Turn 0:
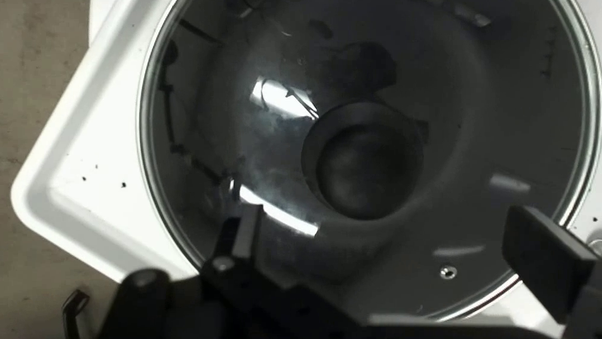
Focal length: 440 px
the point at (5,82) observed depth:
1.164 metres
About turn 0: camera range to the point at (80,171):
0.378 metres
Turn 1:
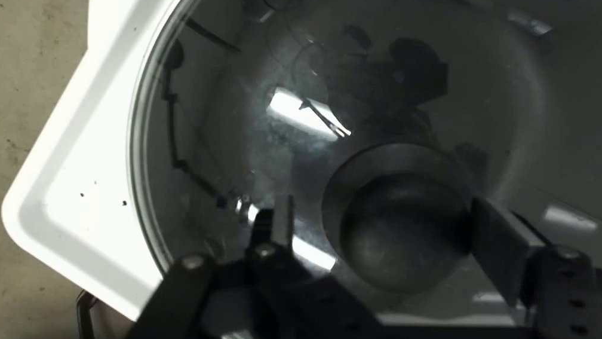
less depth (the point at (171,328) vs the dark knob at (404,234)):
the point at (171,328)
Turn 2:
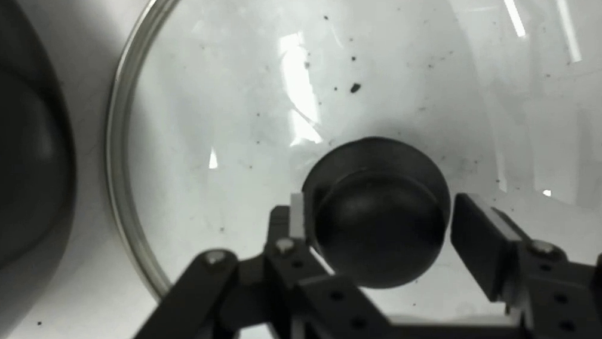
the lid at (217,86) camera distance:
0.199 metres
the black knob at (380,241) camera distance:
0.154 metres
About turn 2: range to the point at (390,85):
0.192 metres
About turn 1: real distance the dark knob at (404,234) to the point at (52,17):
1.205 metres
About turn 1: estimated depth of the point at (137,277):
0.365 metres
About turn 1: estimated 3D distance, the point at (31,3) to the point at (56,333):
1.025 metres
